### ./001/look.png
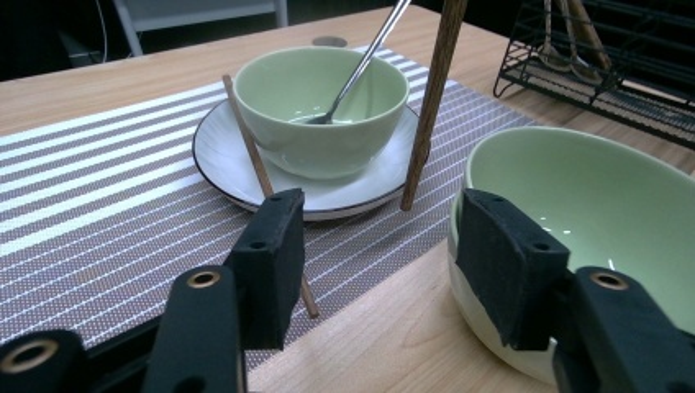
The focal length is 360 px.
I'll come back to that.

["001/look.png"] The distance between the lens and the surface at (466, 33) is 556 mm.
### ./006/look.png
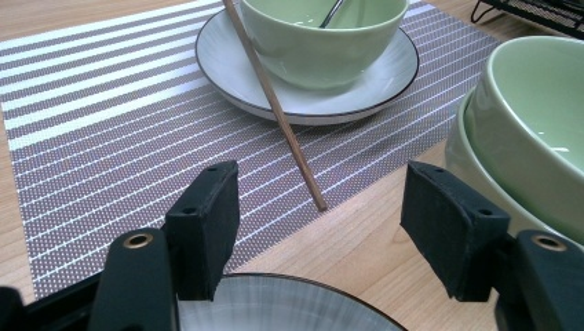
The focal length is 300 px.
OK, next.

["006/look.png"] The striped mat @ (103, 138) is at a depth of 209 mm.
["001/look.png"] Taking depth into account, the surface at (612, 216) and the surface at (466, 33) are 451 mm apart.
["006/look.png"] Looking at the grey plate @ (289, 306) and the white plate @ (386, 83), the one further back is the white plate.
